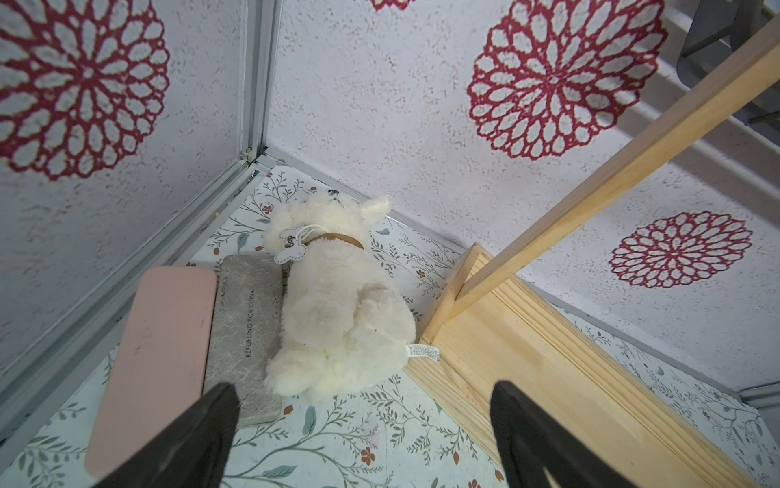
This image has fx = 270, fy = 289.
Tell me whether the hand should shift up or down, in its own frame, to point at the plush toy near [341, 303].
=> down
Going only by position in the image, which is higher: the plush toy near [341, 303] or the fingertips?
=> the plush toy near [341, 303]
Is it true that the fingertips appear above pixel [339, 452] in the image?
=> yes
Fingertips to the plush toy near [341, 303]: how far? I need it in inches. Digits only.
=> 5.3
